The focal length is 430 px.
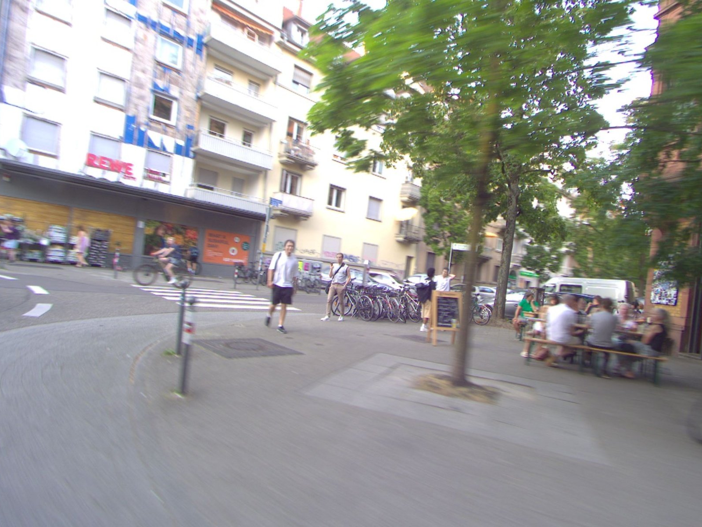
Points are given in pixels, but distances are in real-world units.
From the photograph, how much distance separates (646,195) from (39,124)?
72.0ft

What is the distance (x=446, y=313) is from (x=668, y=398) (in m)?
3.95

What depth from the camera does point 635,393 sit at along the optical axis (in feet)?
21.0

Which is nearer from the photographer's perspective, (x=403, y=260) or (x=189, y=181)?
(x=189, y=181)

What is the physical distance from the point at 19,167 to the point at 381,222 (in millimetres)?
22515

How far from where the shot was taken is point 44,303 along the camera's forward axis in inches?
358

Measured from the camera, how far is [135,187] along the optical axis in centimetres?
1947

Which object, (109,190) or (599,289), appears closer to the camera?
(109,190)

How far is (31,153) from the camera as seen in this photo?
60.8ft

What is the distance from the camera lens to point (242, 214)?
2350 cm

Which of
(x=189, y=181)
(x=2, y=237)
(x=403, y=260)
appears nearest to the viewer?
(x=2, y=237)

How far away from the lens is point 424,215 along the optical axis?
32.5 metres

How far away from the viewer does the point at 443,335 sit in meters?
11.1

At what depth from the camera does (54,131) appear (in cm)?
1913

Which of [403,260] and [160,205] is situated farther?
[403,260]

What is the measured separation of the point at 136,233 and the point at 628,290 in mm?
23933

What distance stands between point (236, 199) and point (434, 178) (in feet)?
66.4

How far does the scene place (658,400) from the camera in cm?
610

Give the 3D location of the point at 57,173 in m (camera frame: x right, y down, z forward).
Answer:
(-11.55, -3.39, 17.44)

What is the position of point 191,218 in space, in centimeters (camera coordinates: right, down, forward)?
(-848, -232, 2329)

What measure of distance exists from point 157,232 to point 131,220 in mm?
1303

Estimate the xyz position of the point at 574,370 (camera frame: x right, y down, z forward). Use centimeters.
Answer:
(408, 187, 776)

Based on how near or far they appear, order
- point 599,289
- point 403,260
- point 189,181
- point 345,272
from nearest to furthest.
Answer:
point 345,272
point 599,289
point 189,181
point 403,260
